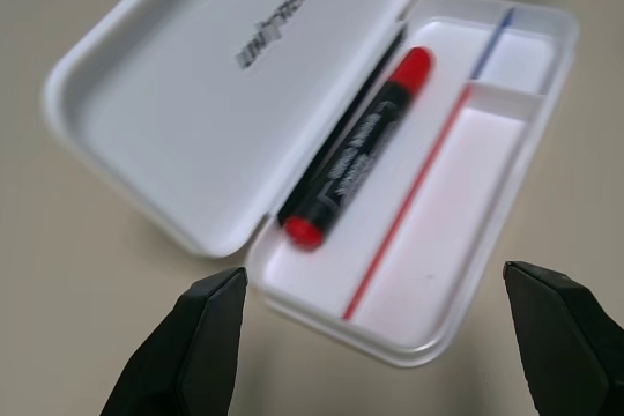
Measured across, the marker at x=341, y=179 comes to 1.7 cm.
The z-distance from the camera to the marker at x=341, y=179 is 19.7 cm.
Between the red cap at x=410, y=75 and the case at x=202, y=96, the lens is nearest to the case.
